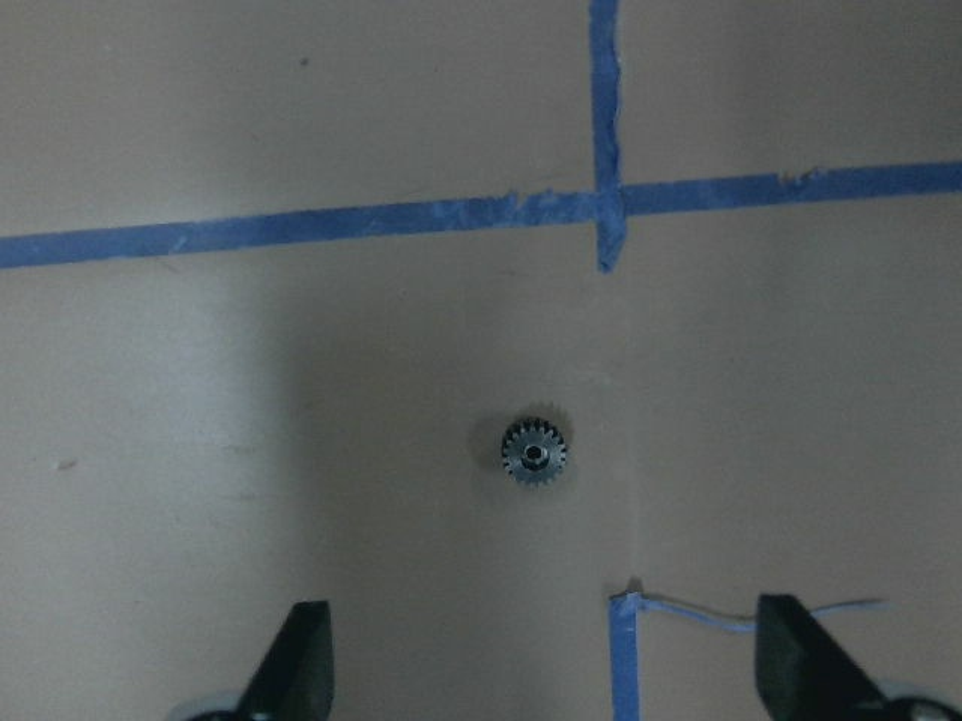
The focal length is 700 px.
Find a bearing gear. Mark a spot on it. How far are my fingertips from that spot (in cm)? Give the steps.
Where the fingertips would meet: at (539, 613), depth ≈ 16.0 cm
Bearing gear: at (532, 443), depth ≈ 23.5 cm
Ahead = object depth - fingertip depth = 23.5 - 16.0 = 7.5 cm
Right of the fingertips ≈ 0.4 cm
Down from the fingertips ≈ -3.0 cm
Distance = √(ahead² + right² + down²) = √(7.5² + 0.4² + (-3.0)²) = 8.1 cm
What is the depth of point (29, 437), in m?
0.238
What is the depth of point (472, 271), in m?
0.229
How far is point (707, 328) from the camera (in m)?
0.234
